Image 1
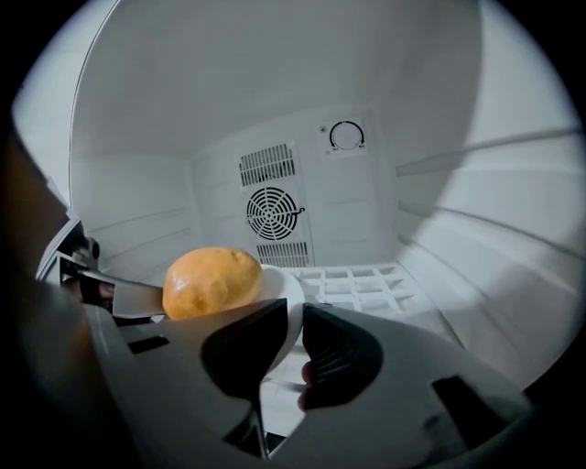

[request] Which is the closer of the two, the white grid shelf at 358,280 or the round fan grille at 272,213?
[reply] the white grid shelf
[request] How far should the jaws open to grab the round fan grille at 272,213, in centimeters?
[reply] 8 centimeters
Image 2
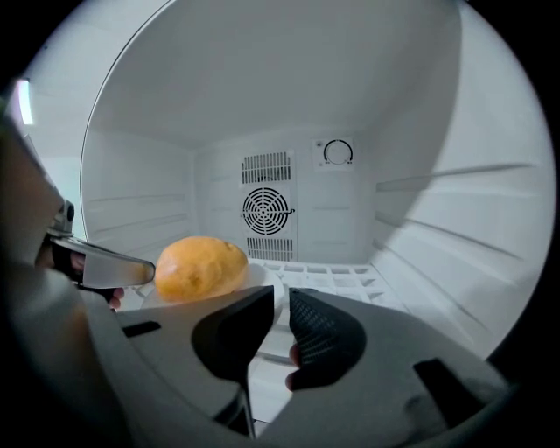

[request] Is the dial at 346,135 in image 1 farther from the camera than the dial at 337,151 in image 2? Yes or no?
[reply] no
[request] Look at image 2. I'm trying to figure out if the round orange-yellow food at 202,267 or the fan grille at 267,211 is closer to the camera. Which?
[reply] the round orange-yellow food
